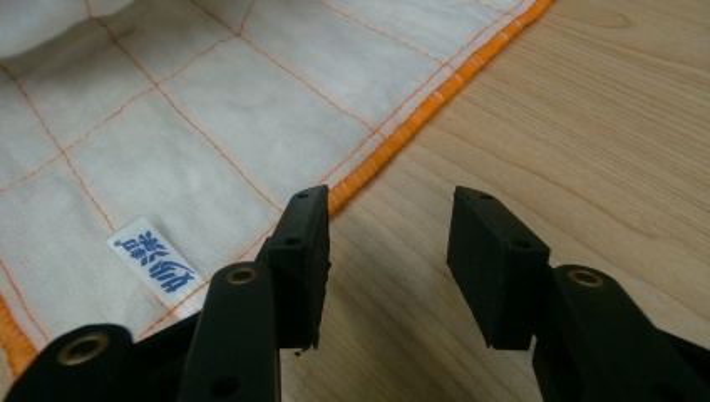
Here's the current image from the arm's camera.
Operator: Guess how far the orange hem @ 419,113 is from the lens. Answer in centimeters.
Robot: Maybe 14.5 centimeters.
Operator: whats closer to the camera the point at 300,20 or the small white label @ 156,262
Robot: the small white label @ 156,262
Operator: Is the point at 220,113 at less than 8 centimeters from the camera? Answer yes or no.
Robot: no
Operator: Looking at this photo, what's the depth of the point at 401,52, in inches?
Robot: Looks like 6.4 inches.
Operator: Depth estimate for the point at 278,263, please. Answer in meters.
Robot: Somewhere near 0.072 meters.
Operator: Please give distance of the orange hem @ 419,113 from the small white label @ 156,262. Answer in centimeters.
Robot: Around 11.1 centimeters, point to point.
